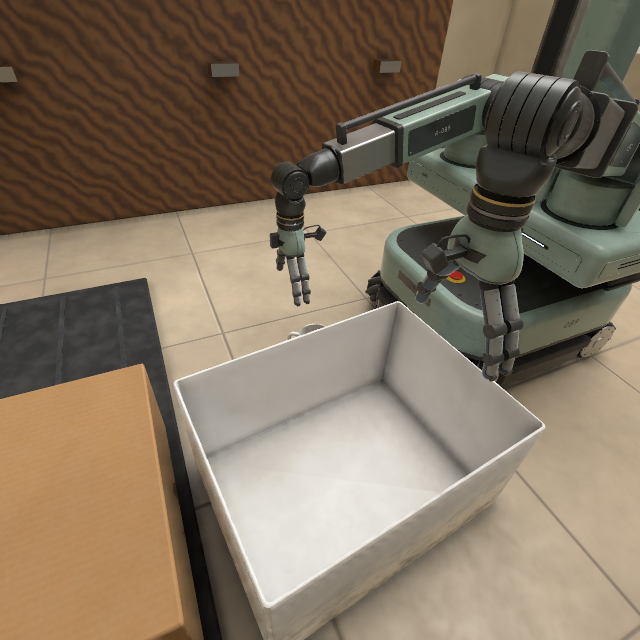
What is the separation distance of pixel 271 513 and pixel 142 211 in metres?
1.40

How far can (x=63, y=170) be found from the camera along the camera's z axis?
4.879 ft

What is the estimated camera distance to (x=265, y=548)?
2.377 ft

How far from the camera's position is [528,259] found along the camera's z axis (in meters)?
1.06

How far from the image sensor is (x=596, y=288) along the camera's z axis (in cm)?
96.4

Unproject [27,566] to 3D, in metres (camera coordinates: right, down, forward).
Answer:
(-0.364, 0.307, 0.498)

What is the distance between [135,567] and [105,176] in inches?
58.73

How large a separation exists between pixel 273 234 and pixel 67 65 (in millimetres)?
1077

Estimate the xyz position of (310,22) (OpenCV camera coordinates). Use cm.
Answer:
(-3.6, -113.4, 152.7)

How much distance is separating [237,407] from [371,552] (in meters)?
0.39

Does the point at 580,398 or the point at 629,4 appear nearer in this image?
the point at 629,4

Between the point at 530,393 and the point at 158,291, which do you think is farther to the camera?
the point at 158,291

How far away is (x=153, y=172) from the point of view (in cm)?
161.8

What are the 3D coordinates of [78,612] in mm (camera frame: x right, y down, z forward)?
(-280, 340, 465)

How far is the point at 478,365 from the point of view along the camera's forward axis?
0.93m

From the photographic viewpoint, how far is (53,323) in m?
1.14

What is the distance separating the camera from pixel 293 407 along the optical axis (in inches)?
36.00

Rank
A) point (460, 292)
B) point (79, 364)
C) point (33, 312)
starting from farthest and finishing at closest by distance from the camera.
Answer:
point (33, 312)
point (79, 364)
point (460, 292)

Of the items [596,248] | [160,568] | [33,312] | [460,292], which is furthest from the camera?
[33,312]

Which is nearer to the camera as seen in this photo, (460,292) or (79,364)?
(460,292)

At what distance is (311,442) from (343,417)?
10.3cm

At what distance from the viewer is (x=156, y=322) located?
1.19m

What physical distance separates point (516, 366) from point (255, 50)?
144.2 cm
